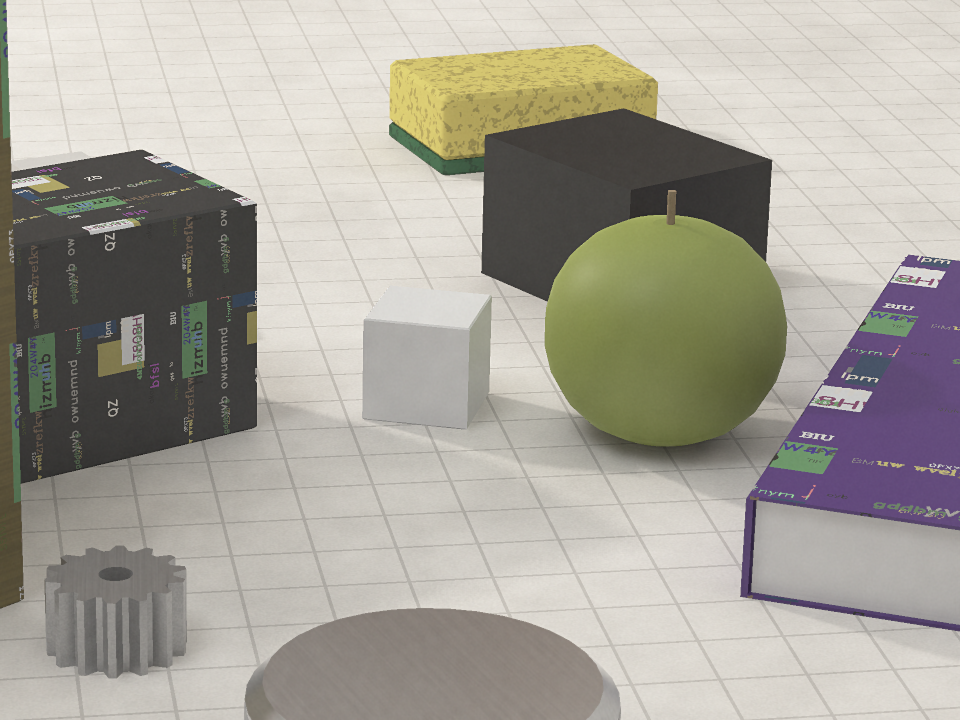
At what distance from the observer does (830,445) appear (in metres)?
0.843

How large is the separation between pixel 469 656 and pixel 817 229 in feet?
1.509

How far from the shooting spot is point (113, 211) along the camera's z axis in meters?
0.886

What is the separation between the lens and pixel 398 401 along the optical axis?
92.9cm

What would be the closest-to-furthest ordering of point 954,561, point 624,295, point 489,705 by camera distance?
point 489,705, point 954,561, point 624,295

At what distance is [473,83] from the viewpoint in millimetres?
1186

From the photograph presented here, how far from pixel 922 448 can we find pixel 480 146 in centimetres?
37.4

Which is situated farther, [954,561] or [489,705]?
[954,561]

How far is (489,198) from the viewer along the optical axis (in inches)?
41.60

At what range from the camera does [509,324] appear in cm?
101.9

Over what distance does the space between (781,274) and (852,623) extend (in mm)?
289

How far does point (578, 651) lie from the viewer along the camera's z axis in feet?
2.308

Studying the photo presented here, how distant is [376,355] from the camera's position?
0.926 meters

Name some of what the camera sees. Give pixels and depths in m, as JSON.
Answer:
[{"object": "cube", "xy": [426, 357], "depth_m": 0.922}]

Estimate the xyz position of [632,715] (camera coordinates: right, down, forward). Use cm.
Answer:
(3.8, 8.8, 75.1)

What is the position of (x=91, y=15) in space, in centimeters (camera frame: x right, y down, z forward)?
(-17.9, -15.9, 140.5)

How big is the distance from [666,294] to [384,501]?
101 mm
